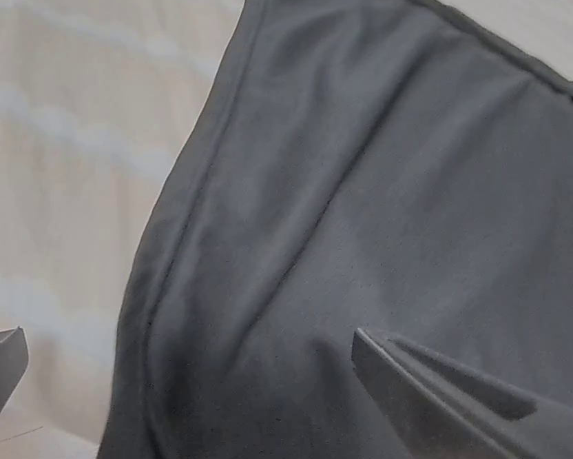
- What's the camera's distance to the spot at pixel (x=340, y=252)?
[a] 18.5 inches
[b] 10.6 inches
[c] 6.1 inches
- [c] 6.1 inches
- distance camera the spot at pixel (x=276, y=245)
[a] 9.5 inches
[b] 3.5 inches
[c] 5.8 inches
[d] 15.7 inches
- [c] 5.8 inches
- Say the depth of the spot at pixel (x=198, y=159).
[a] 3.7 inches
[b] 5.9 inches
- [b] 5.9 inches
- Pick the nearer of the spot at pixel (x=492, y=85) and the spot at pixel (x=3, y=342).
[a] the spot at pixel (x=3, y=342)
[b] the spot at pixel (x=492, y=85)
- [a] the spot at pixel (x=3, y=342)
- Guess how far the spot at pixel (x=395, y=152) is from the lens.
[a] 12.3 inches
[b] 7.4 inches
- [b] 7.4 inches
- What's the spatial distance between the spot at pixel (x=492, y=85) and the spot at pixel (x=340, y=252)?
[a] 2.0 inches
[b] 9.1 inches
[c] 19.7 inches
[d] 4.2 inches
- [b] 9.1 inches
